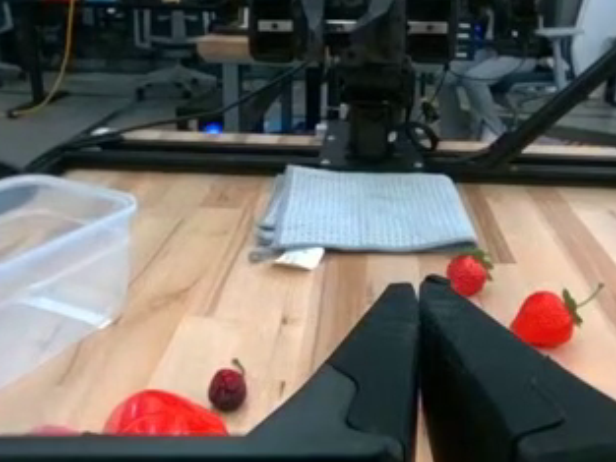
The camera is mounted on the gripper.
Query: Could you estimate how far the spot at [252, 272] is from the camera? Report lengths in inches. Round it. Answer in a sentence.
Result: The camera is separated from the spot at [252, 272] by 22 inches.
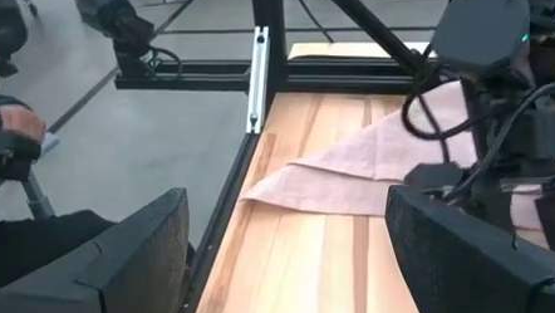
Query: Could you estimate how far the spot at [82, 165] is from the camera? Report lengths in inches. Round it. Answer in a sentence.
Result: The camera is separated from the spot at [82, 165] by 77 inches.
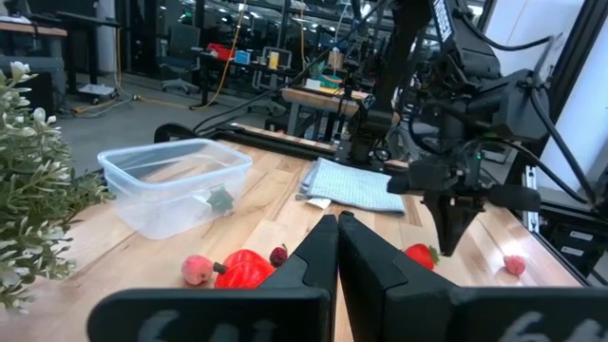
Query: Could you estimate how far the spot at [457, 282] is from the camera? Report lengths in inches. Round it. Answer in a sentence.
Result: The camera is separated from the spot at [457, 282] by 17 inches.
